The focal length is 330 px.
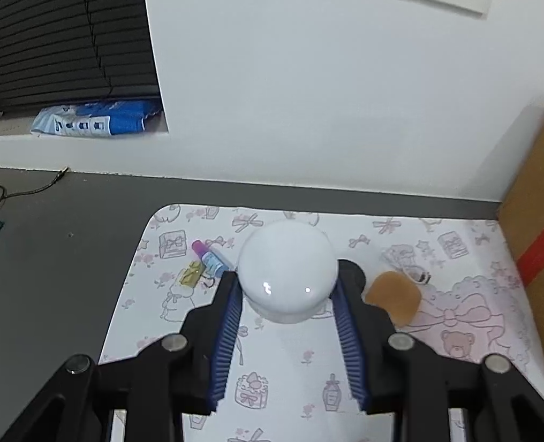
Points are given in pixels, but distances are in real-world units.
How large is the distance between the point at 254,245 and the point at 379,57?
0.309 meters

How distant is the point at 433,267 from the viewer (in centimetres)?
38.9

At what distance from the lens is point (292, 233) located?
113 millimetres

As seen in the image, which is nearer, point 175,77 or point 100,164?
point 175,77

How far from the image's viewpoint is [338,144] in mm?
423

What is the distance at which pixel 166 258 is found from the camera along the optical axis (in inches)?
15.98

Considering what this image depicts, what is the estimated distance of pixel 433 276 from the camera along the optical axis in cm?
37.9

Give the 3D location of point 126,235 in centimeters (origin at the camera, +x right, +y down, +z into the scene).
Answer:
(-20.4, 2.3, 43.1)

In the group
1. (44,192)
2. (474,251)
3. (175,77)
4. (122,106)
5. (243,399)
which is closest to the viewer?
(243,399)

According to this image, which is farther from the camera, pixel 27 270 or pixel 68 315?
pixel 27 270

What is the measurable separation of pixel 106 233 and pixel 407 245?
0.421 metres

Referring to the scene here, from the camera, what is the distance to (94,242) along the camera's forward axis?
42.1cm

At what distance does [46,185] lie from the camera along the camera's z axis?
19.55 inches

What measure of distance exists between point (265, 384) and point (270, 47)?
35.9 cm

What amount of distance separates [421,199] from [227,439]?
418 mm

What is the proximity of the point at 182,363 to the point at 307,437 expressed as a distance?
0.879ft

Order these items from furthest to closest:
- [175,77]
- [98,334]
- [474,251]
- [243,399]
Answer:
[474,251], [175,77], [98,334], [243,399]

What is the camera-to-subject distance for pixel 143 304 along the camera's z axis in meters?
0.363

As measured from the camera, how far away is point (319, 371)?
313 mm

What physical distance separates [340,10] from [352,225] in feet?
0.898

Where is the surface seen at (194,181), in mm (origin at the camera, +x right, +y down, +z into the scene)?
(-121, -60, 498)

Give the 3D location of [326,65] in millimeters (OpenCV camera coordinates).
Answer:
(61, -175, 338)

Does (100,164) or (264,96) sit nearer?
(264,96)
